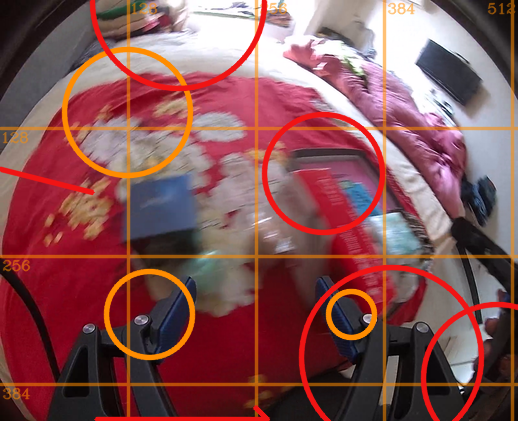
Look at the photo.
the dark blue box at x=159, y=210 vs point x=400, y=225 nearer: The dark blue box at x=159, y=210
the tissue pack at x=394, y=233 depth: 8.5 inches
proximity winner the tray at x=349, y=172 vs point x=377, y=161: The tray at x=349, y=172
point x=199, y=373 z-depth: 6.3 inches
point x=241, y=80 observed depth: 19.0 inches
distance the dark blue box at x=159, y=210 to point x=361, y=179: 15.4 inches
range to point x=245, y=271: 9.0 inches
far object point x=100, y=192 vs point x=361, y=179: Point x=361, y=179
